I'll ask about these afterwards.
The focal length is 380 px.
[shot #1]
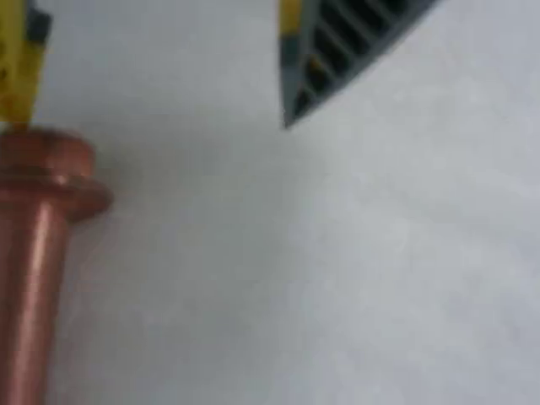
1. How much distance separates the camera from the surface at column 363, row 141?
The surface at column 363, row 141 sits about 0.127 m away.
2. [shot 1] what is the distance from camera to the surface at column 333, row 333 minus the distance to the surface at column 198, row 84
About 0.028 m further away.
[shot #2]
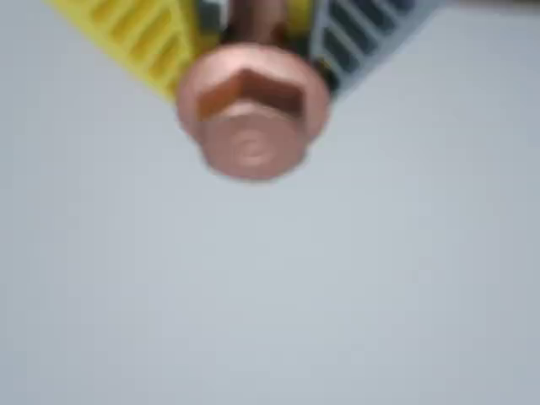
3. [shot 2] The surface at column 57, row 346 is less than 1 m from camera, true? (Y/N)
Y
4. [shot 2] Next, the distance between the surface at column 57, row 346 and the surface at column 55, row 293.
The distance is about 0.065 m.
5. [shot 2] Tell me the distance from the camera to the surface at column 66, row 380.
That's 0.477 m.
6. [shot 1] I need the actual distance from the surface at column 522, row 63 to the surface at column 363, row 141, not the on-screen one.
They're about 0.055 m apart.
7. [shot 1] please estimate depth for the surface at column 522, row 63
Estimated at 0.121 m.
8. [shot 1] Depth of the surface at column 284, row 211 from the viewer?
0.133 m.
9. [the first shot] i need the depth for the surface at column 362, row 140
Roughly 0.127 m.
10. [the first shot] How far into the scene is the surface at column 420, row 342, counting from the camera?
The surface at column 420, row 342 sits about 0.151 m away.
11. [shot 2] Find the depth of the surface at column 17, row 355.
I'd estimate 0.480 m.
